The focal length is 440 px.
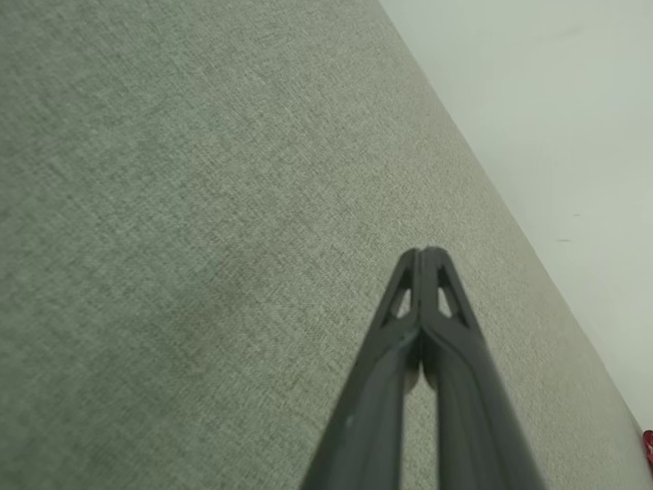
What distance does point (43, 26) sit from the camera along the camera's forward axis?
0.143m

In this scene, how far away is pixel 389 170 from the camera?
0.864 ft

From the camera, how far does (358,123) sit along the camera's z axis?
0.257 m

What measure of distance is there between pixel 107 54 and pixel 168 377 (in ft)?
0.350

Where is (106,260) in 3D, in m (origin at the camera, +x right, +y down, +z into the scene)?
(-0.061, 0.004, 0.134)

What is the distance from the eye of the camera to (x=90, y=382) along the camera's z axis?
123 millimetres

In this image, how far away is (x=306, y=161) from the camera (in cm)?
21.1

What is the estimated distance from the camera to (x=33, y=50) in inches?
5.46

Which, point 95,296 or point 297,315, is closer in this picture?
point 95,296

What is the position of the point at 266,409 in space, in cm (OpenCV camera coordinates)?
(-1.9, 5.5, 15.5)

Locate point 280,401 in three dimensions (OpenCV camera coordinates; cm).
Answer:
(-1.5, 5.4, 15.9)

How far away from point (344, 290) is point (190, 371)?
0.252ft

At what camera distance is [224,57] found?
0.193m

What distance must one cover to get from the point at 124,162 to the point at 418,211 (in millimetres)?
167

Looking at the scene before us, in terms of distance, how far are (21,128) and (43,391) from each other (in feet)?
0.230

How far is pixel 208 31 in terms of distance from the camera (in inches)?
7.51

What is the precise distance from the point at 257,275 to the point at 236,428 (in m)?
0.052

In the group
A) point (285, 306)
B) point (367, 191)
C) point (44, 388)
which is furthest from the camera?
point (367, 191)

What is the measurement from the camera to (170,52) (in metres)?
0.173

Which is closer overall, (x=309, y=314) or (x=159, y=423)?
(x=159, y=423)

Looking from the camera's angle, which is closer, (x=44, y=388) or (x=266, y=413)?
(x=44, y=388)

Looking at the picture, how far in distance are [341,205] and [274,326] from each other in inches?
2.98

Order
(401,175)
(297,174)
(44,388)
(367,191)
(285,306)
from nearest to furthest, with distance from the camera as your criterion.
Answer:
(44,388) → (285,306) → (297,174) → (367,191) → (401,175)
